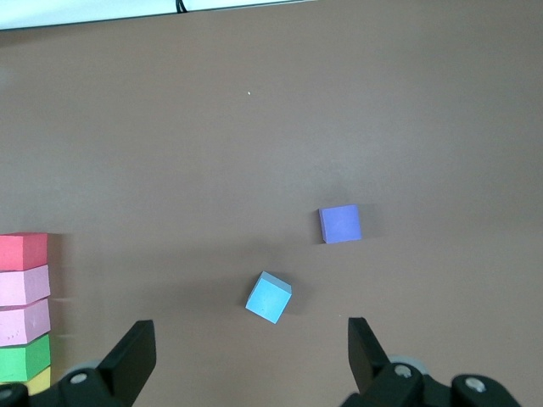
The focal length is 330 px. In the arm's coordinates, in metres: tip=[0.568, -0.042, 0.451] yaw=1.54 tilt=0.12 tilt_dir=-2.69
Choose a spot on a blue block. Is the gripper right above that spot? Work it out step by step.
Blue block: pixel (270, 296)
Going straight down, the gripper lands at: (279, 234)
Offset right in the picture ~ -0.016 m
Offset up in the picture ~ -0.101 m
Picture right, in the arm's axes = (cos(yaw), sin(yaw)) = (cos(1.54), sin(1.54)) = (0.031, 1.000)
Picture up, in the arm's axes = (-sin(yaw), cos(yaw)) = (-1.000, 0.031)
Move = offset right * picture right + offset up * picture up = -0.016 * (0.031, 1.000) + (-0.101) * (-1.000, 0.031) = (0.101, -0.019) m
New position = tip + move = (0.568, -0.042) + (0.101, -0.019) = (0.669, -0.061) m
Length of the move = sqrt(0.101**2 + (-0.019)**2) = 0.103 m
Lined up (within 0.02 m)? 0.103 >= 0.02, so no
